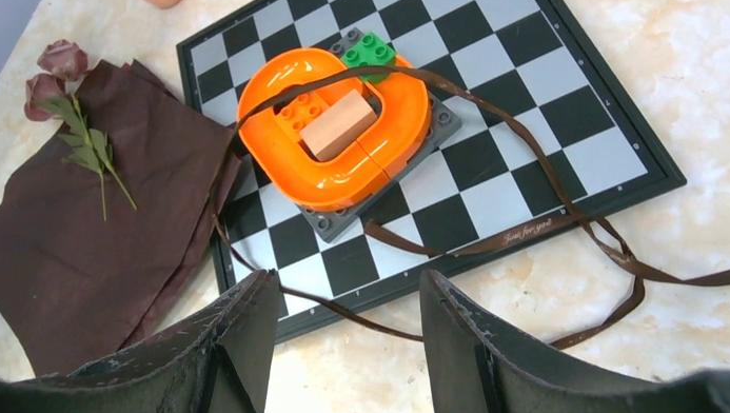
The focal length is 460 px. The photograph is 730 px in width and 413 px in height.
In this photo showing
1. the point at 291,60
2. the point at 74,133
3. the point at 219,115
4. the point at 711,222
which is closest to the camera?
the point at 711,222

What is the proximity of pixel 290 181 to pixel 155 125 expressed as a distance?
7.73 inches

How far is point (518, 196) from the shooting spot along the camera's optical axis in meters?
0.30

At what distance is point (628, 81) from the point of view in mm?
319

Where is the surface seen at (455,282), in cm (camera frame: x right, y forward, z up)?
(6.2, 31.2, -5.2)

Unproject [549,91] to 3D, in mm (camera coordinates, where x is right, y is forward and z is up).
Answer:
(125, 313, 79)

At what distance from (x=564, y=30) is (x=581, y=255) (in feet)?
0.52

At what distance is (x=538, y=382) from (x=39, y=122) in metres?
0.62

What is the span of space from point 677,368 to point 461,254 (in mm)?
136

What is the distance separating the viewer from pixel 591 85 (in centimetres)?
30.5

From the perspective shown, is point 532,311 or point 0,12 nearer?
point 532,311

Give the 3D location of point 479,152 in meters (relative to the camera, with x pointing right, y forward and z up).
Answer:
(0.079, 0.315, 0.037)

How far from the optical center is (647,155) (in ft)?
0.92

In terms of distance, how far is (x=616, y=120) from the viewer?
293 mm

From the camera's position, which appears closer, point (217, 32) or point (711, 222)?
point (711, 222)

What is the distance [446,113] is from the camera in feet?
1.04

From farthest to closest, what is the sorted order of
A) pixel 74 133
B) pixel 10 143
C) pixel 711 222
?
pixel 10 143, pixel 74 133, pixel 711 222

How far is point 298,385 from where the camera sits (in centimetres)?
32.3

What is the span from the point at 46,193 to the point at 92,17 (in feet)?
0.77

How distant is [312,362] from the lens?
0.33m

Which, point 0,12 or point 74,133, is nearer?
point 74,133

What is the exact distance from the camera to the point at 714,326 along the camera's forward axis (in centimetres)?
25.8

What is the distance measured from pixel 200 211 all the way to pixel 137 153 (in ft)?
0.43
